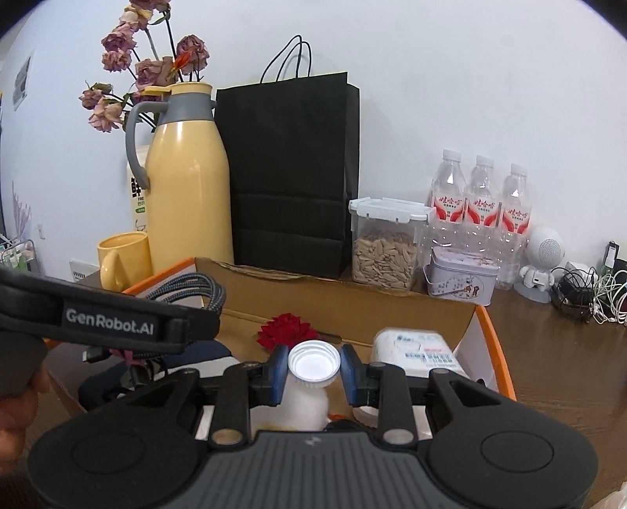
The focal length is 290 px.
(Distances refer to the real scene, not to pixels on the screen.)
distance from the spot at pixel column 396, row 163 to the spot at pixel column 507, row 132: 22.5 cm
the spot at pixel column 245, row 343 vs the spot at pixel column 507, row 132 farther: the spot at pixel column 507, row 132
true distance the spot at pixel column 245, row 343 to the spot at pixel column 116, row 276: 23.0 cm
